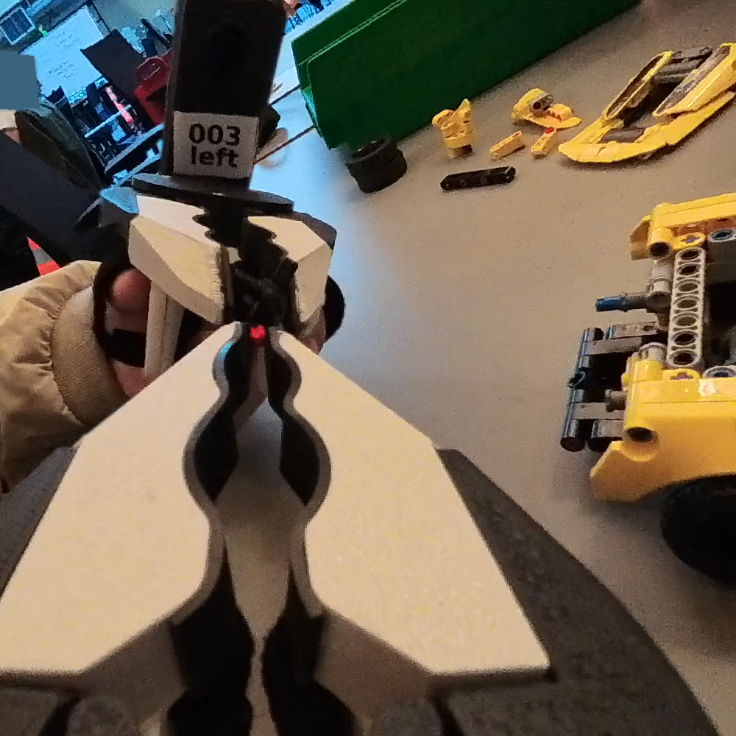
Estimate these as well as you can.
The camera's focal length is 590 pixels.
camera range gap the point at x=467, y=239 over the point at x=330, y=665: 0.314 metres
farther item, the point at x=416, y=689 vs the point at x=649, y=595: the point at x=649, y=595
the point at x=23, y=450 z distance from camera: 0.357 metres
